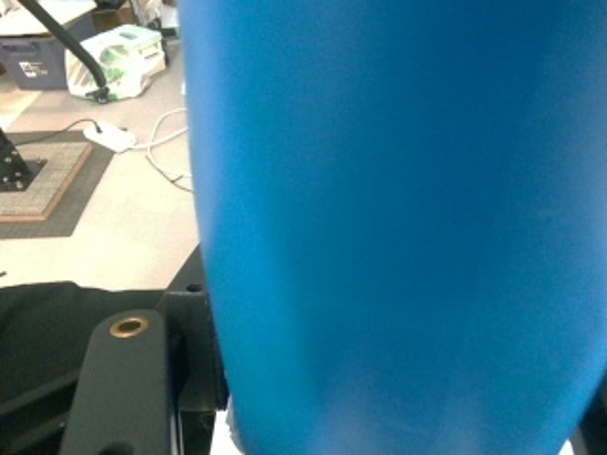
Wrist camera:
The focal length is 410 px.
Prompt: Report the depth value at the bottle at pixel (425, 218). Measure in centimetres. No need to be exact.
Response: 4 cm

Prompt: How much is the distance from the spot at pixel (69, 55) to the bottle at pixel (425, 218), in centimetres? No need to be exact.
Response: 245 cm

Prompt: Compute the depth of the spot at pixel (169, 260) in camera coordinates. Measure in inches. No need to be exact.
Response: 49 in

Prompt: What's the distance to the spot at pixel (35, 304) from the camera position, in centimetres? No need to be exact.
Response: 37 cm

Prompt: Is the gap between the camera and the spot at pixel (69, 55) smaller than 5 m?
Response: yes

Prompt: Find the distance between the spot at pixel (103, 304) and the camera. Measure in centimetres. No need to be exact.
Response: 38 cm

